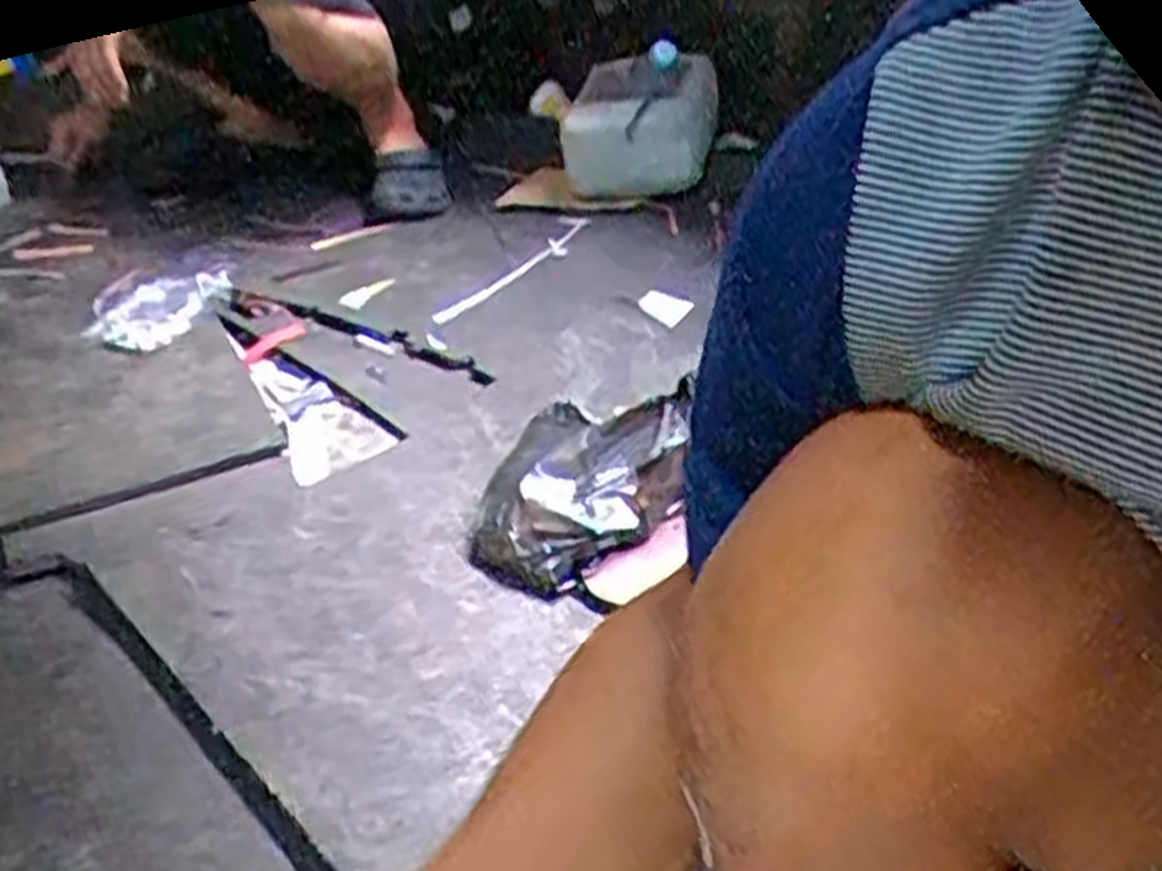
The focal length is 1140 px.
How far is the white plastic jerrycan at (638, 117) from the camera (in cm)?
138.8
